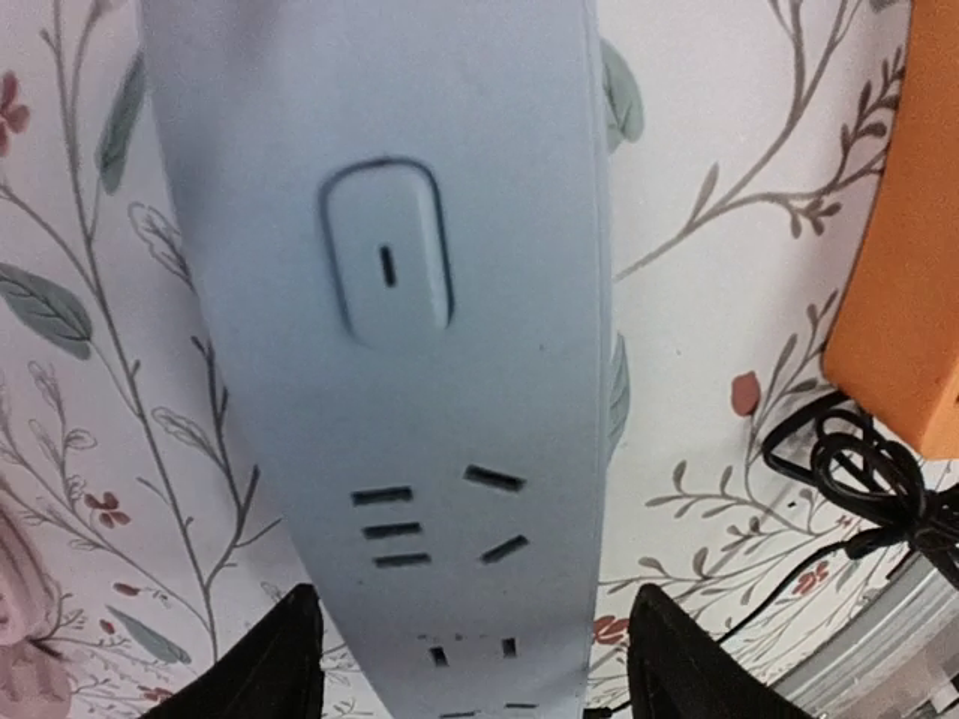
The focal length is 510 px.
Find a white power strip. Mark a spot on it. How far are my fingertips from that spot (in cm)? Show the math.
Where the fingertips would meet: at (476, 616), depth ≈ 9.3 cm
White power strip: at (387, 164), depth ≈ 4.2 cm
Ahead = object depth - fingertip depth = 4.2 - 9.3 = -5.1 cm
Right of the fingertips ≈ -0.8 cm
Down from the fingertips ≈ -6.9 cm
Total distance = sqrt(ahead^2 + right^2 + down^2) = sqrt((-5.1)^2 + (-0.8)^2 + (-6.9)^2) = 8.6 cm
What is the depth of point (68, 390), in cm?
8.0
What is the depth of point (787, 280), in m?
0.083
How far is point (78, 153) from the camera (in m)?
0.061
